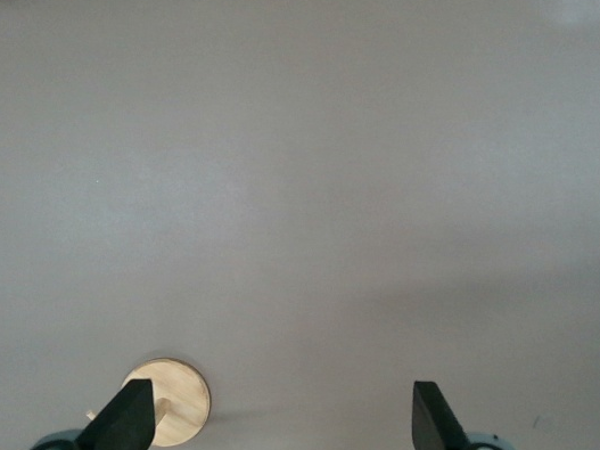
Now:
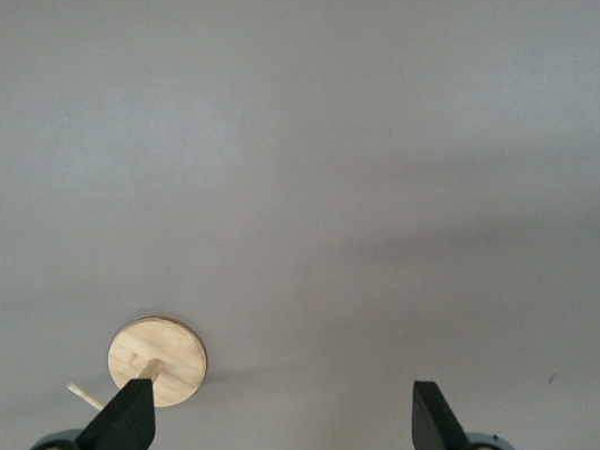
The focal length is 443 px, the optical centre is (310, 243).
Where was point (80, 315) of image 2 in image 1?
[96, 356]
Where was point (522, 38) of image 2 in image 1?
[487, 115]
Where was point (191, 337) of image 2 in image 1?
[197, 377]
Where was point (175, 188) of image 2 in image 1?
[189, 240]
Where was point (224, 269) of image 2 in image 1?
[230, 314]
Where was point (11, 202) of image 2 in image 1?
[44, 251]
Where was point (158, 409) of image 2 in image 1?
[163, 449]
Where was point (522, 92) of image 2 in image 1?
[490, 160]
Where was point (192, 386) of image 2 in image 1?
[196, 426]
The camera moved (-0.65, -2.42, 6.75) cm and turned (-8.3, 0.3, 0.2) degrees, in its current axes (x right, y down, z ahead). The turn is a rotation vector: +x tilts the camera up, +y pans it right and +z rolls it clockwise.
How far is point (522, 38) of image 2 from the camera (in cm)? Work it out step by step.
In image 1: (487, 115)
Lens distortion: small
Corrected for the turn = (487, 115) rotated by (8.3, -0.3, -0.2) degrees = (493, 42)
Disparity in x = 493 - 522 = -29 px
Pixels from centre = 493 - 310 = 183 px
Depth = (focal length × move right - pixels from centre × move ahead) / disparity = (443 × (-0.65) - 183 × 6.75) / (-29) = (-287.95 - 1235.25) / (-29) = -1523.2 / (-29) = 52.5 cm
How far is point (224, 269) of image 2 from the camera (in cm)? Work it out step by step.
In image 1: (230, 314)
Lens distortion: small
Corrected for the turn = (230, 314) rotated by (8.3, -0.3, -0.2) degrees = (229, 250)
Disparity in y = 250 - 269 = -19 px
Pixels from centre = 250 - 243 = 7 px
Depth = (focal length × move down - pixels from centre × move ahead) / disparity = (443 × (-2.42) - 7 × 6.75) / (-19) = (-1072.06 - 47.25) / (-19) = -1119.31 / (-19) = 58.9 cm
